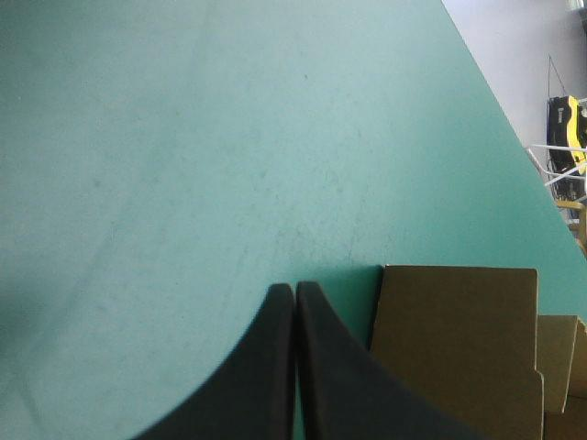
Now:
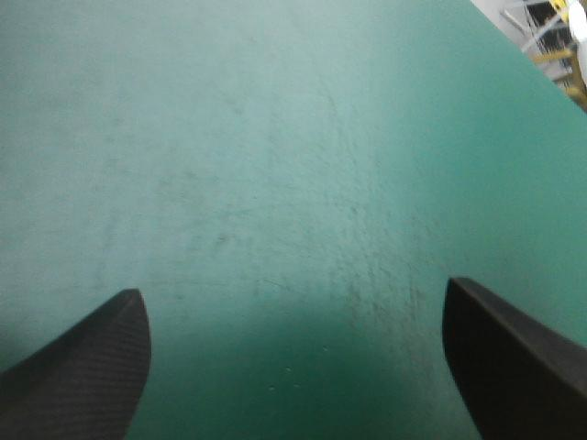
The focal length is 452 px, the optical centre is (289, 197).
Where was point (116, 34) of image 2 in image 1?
[278, 109]
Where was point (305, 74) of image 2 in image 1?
[391, 173]
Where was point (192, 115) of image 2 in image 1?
[310, 185]
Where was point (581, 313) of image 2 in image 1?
out of view
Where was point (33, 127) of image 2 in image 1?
[214, 166]
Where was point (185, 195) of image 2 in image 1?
[292, 248]
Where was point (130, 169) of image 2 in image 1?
[263, 215]
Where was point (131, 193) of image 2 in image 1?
[259, 235]
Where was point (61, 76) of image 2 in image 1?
[239, 132]
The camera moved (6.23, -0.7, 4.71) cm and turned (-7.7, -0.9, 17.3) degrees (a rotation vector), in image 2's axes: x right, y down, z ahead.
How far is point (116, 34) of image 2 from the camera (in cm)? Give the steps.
In image 1: (278, 109)
Lens distortion: small
Without the rotation = (278, 109) rotated by (7.7, 0.9, -17.3) degrees = (249, 51)
Disparity in x = 249 - 116 = 133 px
Pixels from centre = 249 - 289 = -40 px
Depth = (focal length × move right - pixels from centre × move ahead) / disparity = (452 × 6.23 - (-40) × 4.71) / 133 = (2815.96 - (-188.4)) / 133 = 3004.36 / 133 = 22.6 cm
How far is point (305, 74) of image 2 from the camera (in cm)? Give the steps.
In image 1: (391, 173)
Lens distortion: small
Without the rotation = (391, 173) rotated by (7.7, 0.9, -17.3) degrees = (379, 81)
Disparity in x = 379 - 305 = 74 px
Pixels from centre = 379 - 289 = 90 px
Depth = (focal length × move right - pixels from centre × move ahead) / disparity = (452 × 6.23 - 90 × 4.71) / 74 = (2815.96 - 423.9) / 74 = 2392.06 / 74 = 32.3 cm
